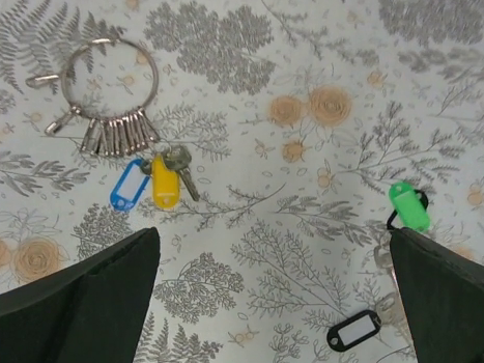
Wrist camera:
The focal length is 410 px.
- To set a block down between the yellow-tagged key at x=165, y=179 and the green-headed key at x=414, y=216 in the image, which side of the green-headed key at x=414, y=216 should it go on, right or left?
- left
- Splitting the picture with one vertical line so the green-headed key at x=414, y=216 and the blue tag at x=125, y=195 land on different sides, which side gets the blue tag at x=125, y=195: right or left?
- left
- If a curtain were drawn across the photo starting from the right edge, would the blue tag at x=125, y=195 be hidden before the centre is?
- no
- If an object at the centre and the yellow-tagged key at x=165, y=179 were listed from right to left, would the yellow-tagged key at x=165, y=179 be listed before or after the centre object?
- after
